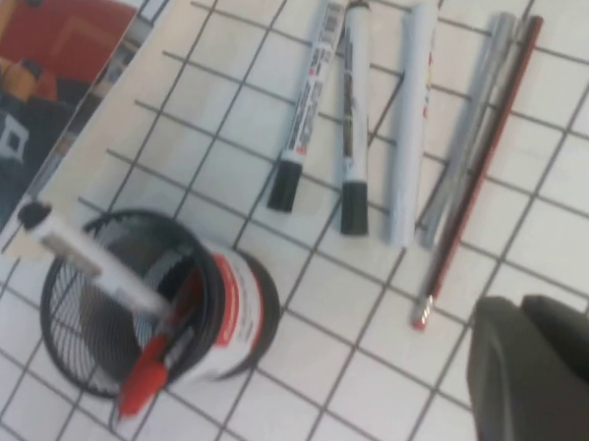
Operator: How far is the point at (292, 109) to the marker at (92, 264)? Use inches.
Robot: Approx. 6.6 inches
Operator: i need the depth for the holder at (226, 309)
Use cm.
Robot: Approx. 28.9 centimeters
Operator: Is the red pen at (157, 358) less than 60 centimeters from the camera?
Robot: Yes
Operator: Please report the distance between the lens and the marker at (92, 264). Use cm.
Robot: Approx. 27.3 centimeters
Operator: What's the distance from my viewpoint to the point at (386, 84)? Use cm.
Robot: Approx. 36.4 centimeters
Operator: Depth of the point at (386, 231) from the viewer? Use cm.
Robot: Approx. 34.5 centimeters
